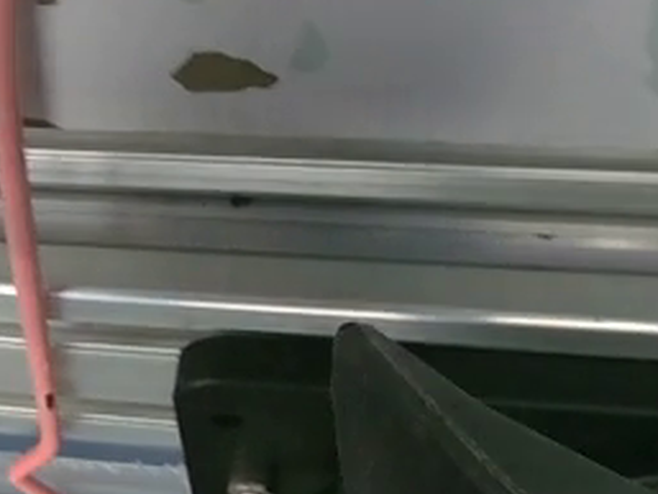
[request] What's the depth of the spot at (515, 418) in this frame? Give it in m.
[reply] 0.178 metres
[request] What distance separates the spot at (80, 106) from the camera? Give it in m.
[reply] 0.138 metres
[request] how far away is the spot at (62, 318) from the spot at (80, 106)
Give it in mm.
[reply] 57 millimetres
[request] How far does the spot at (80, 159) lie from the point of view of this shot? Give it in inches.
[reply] 5.9 inches
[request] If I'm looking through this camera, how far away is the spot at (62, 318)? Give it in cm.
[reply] 18.2 centimetres
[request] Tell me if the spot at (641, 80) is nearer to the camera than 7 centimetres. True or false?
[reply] False
